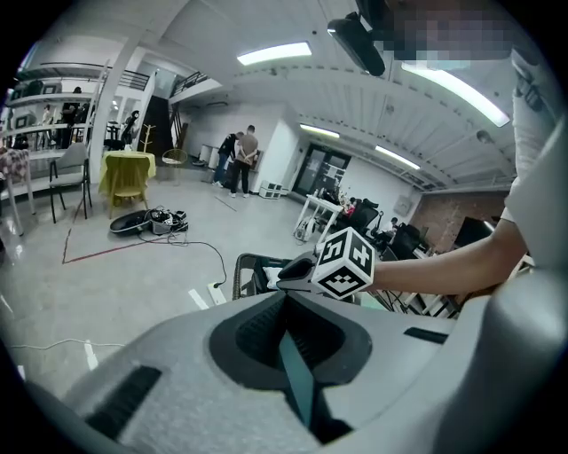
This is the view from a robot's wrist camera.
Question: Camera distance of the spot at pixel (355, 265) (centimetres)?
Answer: Looks like 16.0 centimetres.

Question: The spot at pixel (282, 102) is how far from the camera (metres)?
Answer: I'd say 2.992 metres.

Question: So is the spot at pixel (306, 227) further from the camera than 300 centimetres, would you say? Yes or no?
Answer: No.

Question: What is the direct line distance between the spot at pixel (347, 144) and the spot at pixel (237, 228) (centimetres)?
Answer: They're about 409.5 centimetres apart.

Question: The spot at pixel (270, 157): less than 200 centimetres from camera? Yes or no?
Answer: No.

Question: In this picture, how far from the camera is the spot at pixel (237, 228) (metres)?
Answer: 1.887 metres or so.

